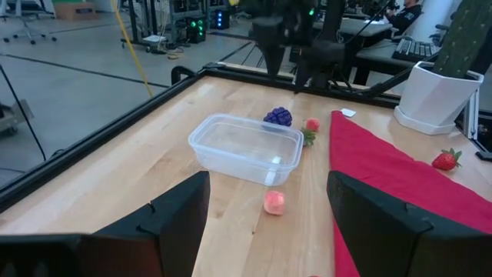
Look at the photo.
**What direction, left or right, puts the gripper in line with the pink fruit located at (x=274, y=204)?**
right

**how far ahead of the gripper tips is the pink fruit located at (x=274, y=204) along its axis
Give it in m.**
0.180

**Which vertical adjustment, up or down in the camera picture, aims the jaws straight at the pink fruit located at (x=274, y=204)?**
down

